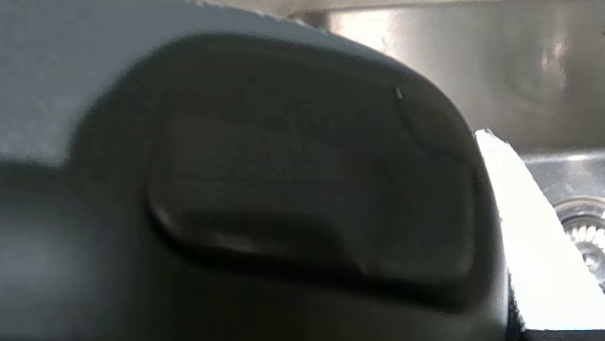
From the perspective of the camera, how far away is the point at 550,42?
1.234ft

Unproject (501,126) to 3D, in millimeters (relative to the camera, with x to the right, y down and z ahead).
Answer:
(176, -39, 470)

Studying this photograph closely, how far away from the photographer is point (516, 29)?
36.1 centimetres

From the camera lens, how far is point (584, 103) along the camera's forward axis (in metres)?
0.44

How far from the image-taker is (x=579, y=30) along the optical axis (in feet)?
1.20

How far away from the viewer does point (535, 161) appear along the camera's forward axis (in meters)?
0.51

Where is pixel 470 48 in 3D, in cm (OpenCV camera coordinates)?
(11.9, -8.6, 37.8)

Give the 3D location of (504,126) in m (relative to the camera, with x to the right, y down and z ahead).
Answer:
(0.179, -0.039, 0.470)

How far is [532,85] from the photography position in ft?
1.38

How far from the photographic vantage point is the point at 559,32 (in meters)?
0.37

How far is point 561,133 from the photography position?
483 millimetres

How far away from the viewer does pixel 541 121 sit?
18.36 inches
